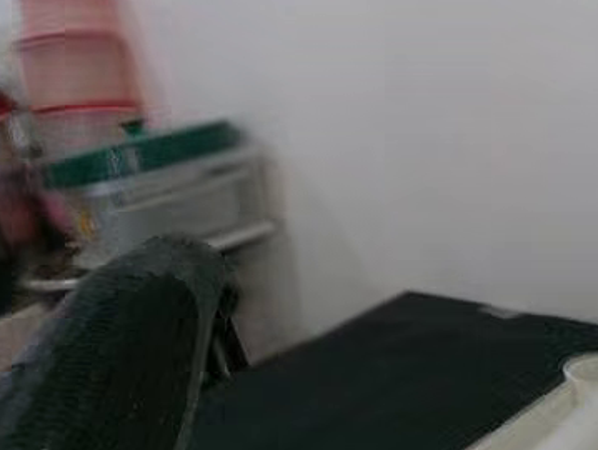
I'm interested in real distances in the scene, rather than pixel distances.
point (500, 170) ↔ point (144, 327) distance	78 cm.
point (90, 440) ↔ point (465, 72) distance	81 cm.
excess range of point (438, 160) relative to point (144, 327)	80 cm.
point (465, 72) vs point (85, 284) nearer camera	Point (85, 284).
